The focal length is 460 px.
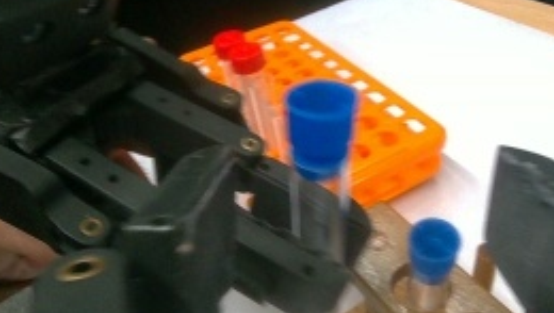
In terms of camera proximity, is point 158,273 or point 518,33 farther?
point 518,33

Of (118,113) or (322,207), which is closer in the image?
(322,207)

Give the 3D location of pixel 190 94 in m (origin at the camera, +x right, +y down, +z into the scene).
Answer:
(-0.029, -0.021, 0.161)

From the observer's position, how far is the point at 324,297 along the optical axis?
0.119 m

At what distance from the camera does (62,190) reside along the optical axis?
0.129 metres

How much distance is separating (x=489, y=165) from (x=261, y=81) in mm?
182

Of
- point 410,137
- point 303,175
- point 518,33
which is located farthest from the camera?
point 518,33

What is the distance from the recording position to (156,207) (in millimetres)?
74

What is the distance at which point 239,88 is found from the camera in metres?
0.278

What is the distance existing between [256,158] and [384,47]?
1.271 feet

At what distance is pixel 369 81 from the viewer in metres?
0.359

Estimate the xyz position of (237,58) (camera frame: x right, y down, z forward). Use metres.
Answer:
(-0.022, -0.056, 0.268)

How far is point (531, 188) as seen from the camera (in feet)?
0.252

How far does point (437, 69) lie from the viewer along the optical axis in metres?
0.441

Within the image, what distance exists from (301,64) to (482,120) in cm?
16.0

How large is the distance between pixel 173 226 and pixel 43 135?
85mm

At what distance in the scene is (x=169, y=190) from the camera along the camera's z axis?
7.9 centimetres

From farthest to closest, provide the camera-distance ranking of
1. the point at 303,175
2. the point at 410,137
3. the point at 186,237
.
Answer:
the point at 410,137 → the point at 303,175 → the point at 186,237

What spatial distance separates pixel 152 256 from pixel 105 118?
9.7cm

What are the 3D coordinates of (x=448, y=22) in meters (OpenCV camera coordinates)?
(0.196, -0.154, 0.514)

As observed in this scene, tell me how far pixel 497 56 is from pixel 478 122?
0.113 m

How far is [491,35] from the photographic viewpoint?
474 mm

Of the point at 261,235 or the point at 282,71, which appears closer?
the point at 261,235
